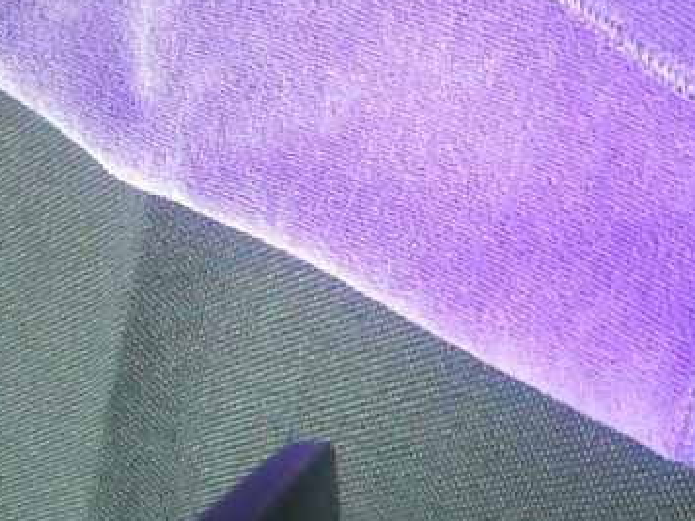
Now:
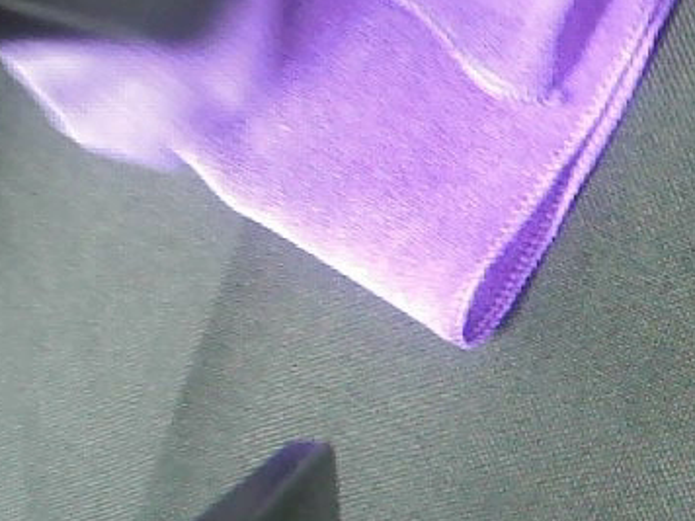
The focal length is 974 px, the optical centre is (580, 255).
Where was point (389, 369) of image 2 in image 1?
[335, 375]
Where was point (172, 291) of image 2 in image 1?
[84, 280]
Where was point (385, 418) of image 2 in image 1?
[336, 434]
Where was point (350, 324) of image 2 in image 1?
[285, 320]
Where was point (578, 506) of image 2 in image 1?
out of view
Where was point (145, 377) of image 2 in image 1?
[71, 379]
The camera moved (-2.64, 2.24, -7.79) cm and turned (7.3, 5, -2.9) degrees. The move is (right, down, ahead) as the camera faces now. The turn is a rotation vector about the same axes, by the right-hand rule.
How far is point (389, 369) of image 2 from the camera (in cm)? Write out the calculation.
Match in image 1: (335, 375)
Lens distortion: small
With the camera's turn undone = (335, 375) rotated by (-7.3, -5, 2.9) degrees = (226, 493)
Shift in x = 226 - 389 = -163 px
Pixels from centre = 226 - 580 = -354 px
Depth = (focal length * move right - pixels from centre * move ahead) / shift = (974 * (-2.64) - (-354) * (-7.79)) / (-163) = (-2571.36 - 2757.66) / (-163) = -5329.02 / (-163) = 32.7 cm
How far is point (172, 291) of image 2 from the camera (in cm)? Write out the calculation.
Match in image 1: (84, 280)
Lens distortion: small
With the camera's turn undone = (84, 280) rotated by (-7.3, -5, 2.9) degrees = (-38, 381)
Shift in x = -38 - 172 = -210 px
Pixels from centre = -38 - 580 = -618 px
Depth = (focal length * move right - pixels from centre * move ahead) / shift = (974 * (-2.64) - (-618) * (-7.79)) / (-210) = (-2571.36 - 4814.22) / (-210) = -7385.58 / (-210) = 35.2 cm
